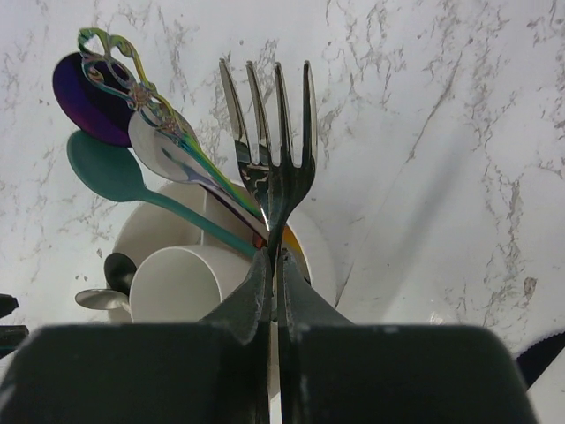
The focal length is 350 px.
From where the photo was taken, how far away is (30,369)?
0.105ft

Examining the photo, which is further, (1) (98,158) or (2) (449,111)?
(2) (449,111)

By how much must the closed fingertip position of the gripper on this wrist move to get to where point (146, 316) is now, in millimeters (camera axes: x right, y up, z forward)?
(-77, -41, 55)

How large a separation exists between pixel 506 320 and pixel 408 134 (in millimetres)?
150

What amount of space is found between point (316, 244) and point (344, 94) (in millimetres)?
135

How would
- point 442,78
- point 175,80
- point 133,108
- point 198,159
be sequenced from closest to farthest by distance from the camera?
point 133,108 → point 198,159 → point 442,78 → point 175,80

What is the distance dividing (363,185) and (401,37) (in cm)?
12.2

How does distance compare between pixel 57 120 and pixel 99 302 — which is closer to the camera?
pixel 99 302

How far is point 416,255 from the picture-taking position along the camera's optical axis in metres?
0.26

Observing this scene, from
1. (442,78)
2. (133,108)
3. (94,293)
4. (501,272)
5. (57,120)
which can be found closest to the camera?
(133,108)

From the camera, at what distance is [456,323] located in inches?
9.77

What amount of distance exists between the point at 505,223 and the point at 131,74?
25.3cm

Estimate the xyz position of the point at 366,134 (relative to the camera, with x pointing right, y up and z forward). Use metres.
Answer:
(0.069, 0.063, 0.278)

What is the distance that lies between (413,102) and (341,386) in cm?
27.5

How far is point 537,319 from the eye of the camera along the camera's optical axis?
23.1 cm

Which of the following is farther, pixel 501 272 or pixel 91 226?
pixel 91 226

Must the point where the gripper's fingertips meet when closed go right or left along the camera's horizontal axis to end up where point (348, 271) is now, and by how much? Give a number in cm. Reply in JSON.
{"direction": "right", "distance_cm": 5.6}

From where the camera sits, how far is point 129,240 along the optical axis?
0.24 meters

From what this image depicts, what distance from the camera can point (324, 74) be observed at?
0.29 metres

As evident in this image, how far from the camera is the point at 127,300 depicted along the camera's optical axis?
233 mm

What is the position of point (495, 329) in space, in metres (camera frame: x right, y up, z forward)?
(0.150, -0.082, 0.239)

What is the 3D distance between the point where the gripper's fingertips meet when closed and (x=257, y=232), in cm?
7.5

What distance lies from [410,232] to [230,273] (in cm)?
14.5

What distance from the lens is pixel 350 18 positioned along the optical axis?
11.35 inches

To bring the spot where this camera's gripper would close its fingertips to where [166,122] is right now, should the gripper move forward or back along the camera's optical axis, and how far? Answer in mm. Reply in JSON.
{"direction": "forward", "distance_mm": 32}

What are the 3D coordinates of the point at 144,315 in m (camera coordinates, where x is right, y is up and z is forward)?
(-0.081, -0.061, 0.203)

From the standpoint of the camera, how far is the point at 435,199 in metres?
0.26
